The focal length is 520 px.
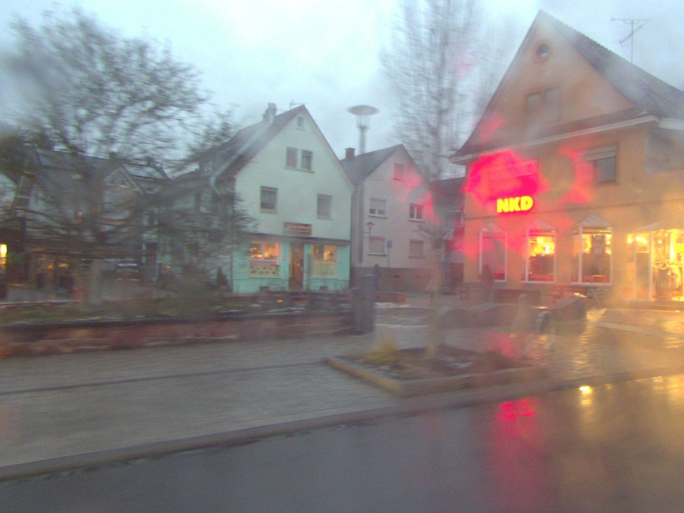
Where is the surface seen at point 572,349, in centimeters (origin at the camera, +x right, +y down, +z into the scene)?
(411, 159, 909)

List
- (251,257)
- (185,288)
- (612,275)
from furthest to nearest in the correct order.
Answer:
1. (251,257)
2. (612,275)
3. (185,288)

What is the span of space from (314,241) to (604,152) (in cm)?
1717

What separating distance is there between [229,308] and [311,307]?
5.52 feet

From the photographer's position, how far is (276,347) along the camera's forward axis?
8.82 m

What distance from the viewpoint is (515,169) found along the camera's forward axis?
81.4ft

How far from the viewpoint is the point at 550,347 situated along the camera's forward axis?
365 inches

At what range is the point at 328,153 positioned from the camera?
32864 mm

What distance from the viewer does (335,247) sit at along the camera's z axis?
1311 inches

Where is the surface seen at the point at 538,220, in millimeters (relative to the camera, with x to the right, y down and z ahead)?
(8995, -1557, 23434)

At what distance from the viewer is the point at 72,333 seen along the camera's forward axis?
328 inches

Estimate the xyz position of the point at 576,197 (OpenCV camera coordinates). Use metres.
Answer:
(10.22, -2.45, 22.24)

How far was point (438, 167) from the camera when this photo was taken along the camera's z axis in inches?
299

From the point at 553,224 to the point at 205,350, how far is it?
61.2 ft

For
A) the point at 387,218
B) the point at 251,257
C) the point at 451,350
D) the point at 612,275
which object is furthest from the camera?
the point at 387,218

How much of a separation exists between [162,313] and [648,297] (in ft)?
58.3

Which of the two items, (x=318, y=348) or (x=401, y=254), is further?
(x=401, y=254)

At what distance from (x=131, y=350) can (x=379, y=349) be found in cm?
400

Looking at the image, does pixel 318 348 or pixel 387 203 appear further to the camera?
pixel 387 203

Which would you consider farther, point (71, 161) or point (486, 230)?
point (486, 230)

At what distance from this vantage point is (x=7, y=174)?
11.4 meters

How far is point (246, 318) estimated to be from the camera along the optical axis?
31.9 ft

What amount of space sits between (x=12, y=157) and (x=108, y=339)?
501 centimetres
